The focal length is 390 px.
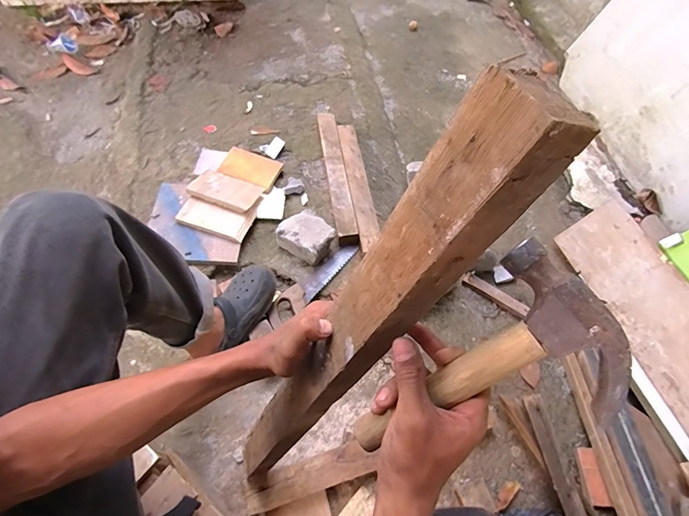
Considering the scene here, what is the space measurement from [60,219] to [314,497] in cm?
63.7

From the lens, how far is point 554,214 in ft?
3.78

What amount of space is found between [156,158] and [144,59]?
551 millimetres

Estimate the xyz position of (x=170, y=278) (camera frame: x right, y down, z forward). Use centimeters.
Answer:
(-28.2, 3.4, 62.8)

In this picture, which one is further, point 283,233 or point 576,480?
point 283,233

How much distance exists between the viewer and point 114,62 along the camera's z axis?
148.4 cm

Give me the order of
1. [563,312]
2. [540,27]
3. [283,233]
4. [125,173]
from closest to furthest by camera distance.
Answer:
[563,312] < [283,233] < [125,173] < [540,27]

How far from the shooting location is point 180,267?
62.9 centimetres

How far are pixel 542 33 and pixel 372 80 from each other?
816 millimetres

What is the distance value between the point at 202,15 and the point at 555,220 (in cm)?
166.0

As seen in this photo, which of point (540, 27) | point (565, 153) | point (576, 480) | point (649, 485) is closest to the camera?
point (565, 153)

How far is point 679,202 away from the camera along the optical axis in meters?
1.09

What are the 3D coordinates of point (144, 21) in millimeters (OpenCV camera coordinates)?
(-837, -989, 1618)

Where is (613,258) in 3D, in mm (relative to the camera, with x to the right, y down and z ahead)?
(660, 1, 951)

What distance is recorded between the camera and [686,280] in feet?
2.76

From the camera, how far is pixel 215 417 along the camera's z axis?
0.81 meters

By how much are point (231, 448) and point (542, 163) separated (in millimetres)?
795

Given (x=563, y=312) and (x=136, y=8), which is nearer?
(x=563, y=312)

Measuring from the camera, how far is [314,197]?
1144 mm

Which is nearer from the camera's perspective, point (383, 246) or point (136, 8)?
point (383, 246)

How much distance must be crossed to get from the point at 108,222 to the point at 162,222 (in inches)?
25.08

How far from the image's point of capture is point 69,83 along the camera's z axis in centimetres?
139.5

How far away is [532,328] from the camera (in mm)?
271
